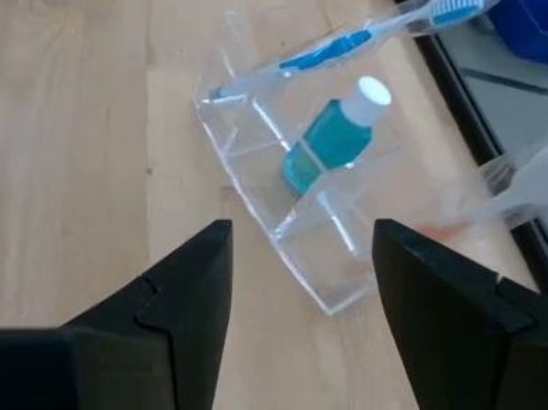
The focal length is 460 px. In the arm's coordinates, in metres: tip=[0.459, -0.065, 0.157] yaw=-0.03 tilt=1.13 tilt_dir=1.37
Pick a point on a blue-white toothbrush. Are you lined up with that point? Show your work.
Blue-white toothbrush: at (383, 31)
Spot straight below the gripper: (171, 403)
Gap right in the picture ≈ 0.079 m
Gap up in the picture ≈ 0.178 m
Picture right, in the arm's axes = (cos(yaw), sin(yaw)) = (cos(-0.03), sin(-0.03)) = (1.000, -0.030)
Picture up, in the arm's axes = (-sin(yaw), cos(yaw)) = (0.030, 1.000)
Move = gap right × picture right + gap up × picture up = 0.079 × (1.000, -0.030) + 0.178 × (0.030, 1.000) = (0.084, 0.176) m
Target = tip + move = (0.459, -0.065) + (0.084, 0.176) = (0.543, 0.111) m
Distance to move = √(0.084² + 0.176²) = 0.195 m
Lined up (within 0.02 m)? 0.195 ≥ 0.02, so no
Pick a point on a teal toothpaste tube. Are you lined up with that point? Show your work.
Teal toothpaste tube: at (330, 141)
Spot straight below the gripper: (171, 403)
Gap right in the picture ≈ 0.067 m
Gap up in the picture ≈ 0.137 m
Picture right, in the arm's axes = (cos(yaw), sin(yaw)) = (cos(-0.03), sin(-0.03)) = (1.000, -0.030)
Picture up, in the arm's axes = (-sin(yaw), cos(yaw)) = (0.030, 1.000)
Move = gap right × picture right + gap up × picture up = 0.067 × (1.000, -0.030) + 0.137 × (0.030, 1.000) = (0.071, 0.135) m
Target = tip + move = (0.459, -0.065) + (0.071, 0.135) = (0.530, 0.070) m
Distance to move = √(0.071² + 0.135²) = 0.153 m
Lined up (within 0.02 m)? 0.153 ≥ 0.02, so no
